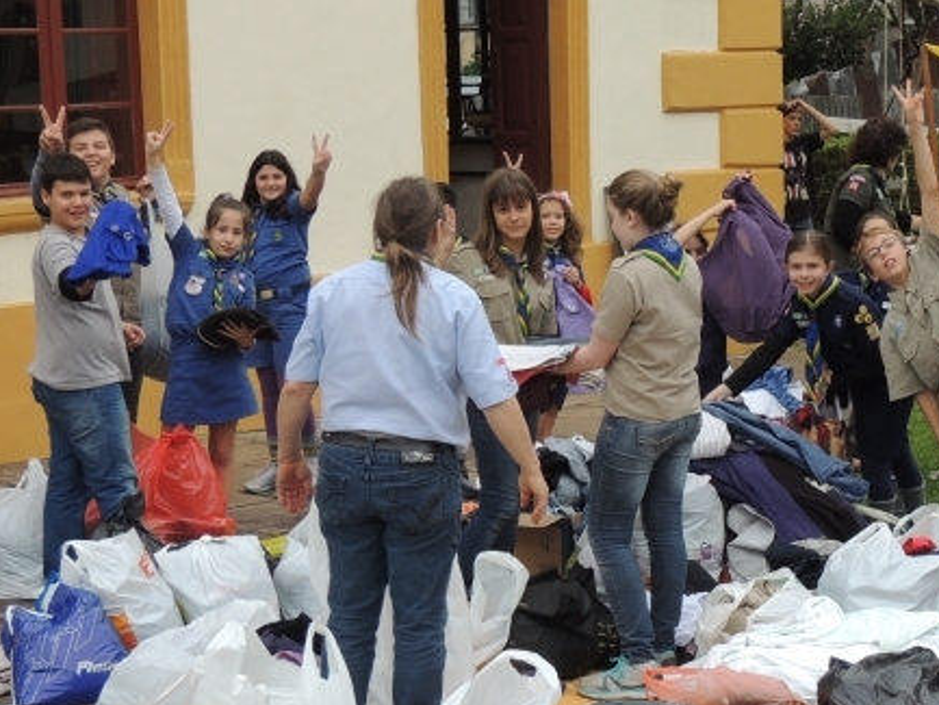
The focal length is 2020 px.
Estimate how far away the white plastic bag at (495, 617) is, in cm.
630.9
